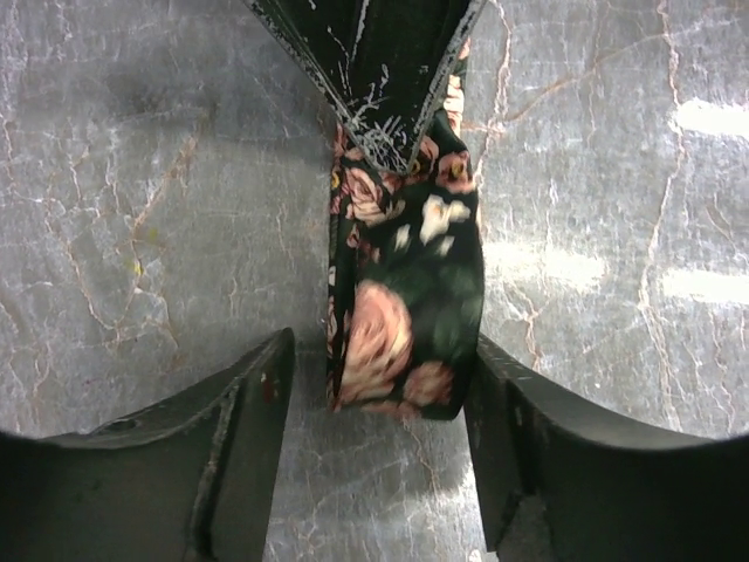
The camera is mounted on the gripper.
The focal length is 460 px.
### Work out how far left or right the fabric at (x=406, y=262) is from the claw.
Right 0.8 cm.

